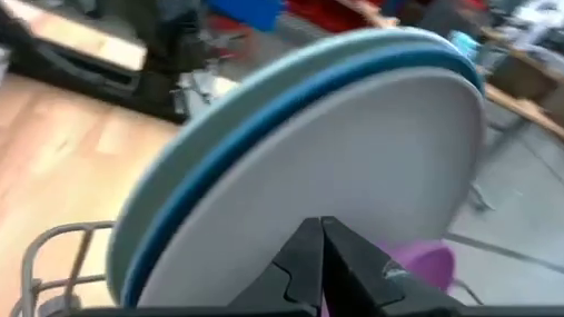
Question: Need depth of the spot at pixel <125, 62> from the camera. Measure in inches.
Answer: About 20.2 in.

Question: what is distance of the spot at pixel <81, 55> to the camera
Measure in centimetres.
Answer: About 46.1 cm.

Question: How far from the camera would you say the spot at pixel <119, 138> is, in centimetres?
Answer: About 41.2 cm.

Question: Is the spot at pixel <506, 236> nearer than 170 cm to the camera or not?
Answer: No.

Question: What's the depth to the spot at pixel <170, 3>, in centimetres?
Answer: About 39.2 cm.

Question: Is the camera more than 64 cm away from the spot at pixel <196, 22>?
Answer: No.

